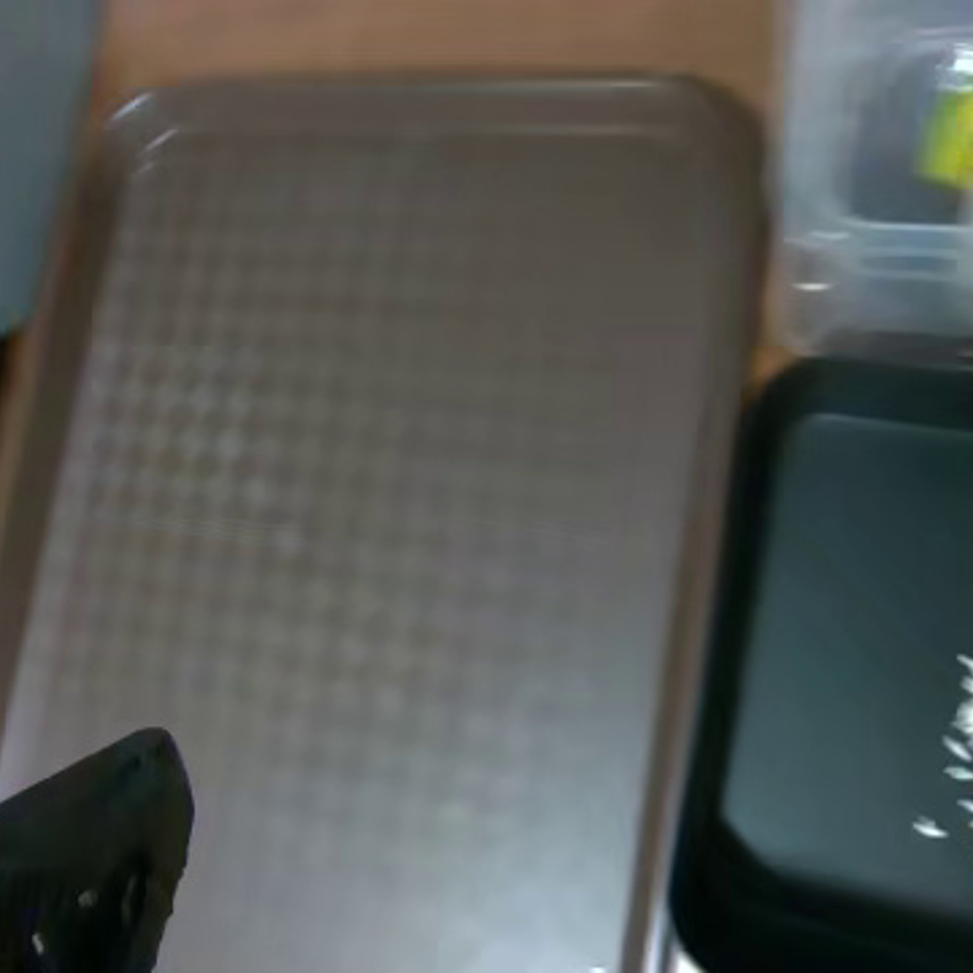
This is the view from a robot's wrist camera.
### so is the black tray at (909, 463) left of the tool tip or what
No.

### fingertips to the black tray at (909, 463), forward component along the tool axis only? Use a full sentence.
Counting only the direction the gripper points, the black tray at (909, 463) is ahead of the jaw tips by 19.7 cm.

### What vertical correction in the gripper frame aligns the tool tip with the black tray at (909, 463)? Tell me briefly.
It's 4.4 cm down.

